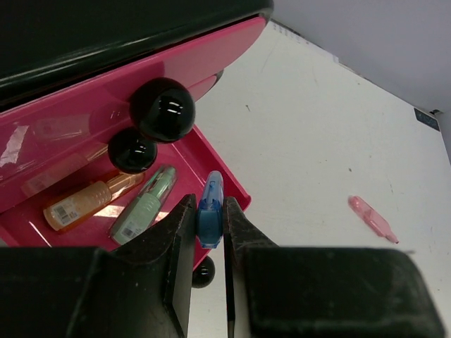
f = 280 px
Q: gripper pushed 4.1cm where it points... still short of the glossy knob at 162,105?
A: no
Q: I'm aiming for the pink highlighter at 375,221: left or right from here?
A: I'd say right.
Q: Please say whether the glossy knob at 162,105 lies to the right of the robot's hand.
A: no
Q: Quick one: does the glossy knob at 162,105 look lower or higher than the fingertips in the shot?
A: In the shot, the glossy knob at 162,105 appears higher than the fingertips.
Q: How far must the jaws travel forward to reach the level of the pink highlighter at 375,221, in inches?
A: 5.1in or so.
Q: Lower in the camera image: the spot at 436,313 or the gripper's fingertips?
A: The spot at 436,313 is lower in the camera image.
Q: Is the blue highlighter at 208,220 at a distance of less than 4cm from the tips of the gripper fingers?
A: yes
